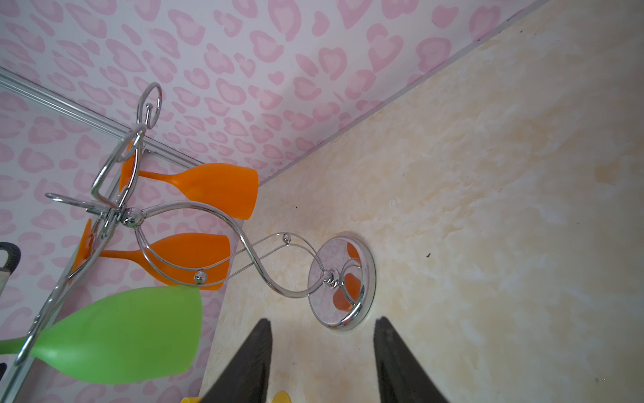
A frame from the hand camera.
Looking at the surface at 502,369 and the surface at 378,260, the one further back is the surface at 378,260.
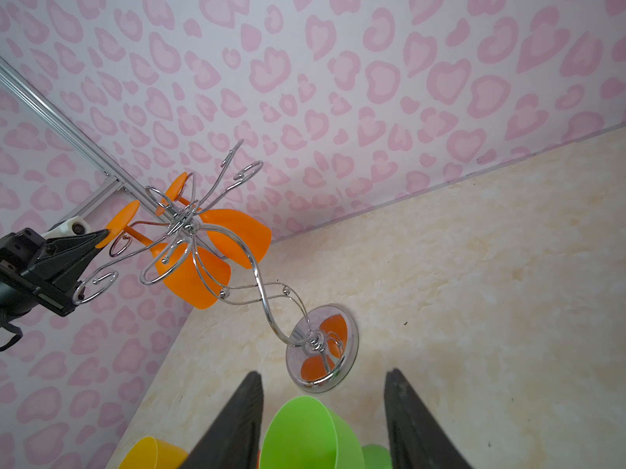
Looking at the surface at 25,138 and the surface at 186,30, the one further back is the surface at 25,138.
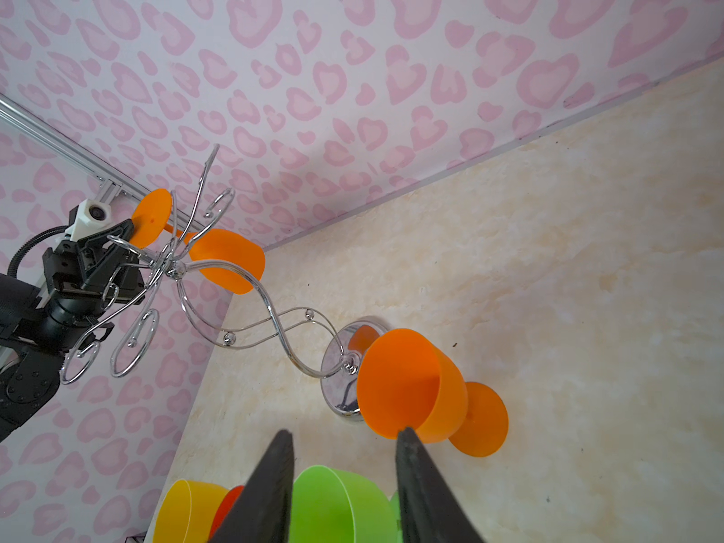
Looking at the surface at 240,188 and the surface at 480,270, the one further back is the surface at 240,188.
